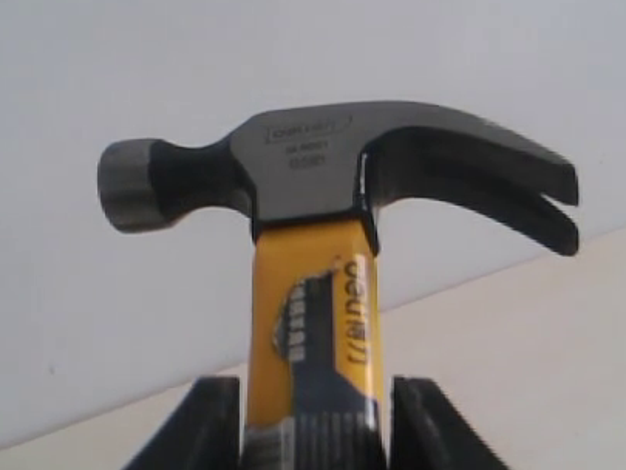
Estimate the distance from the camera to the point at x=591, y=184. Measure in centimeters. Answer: roughly 66.0 centimeters
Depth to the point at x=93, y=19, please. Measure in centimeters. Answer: roughly 36.3 centimeters
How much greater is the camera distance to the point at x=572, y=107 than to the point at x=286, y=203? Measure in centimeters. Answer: roughly 46.9 centimeters
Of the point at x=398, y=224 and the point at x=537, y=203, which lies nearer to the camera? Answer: the point at x=537, y=203
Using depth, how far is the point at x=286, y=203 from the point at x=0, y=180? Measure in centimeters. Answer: roughly 29.8 centimeters
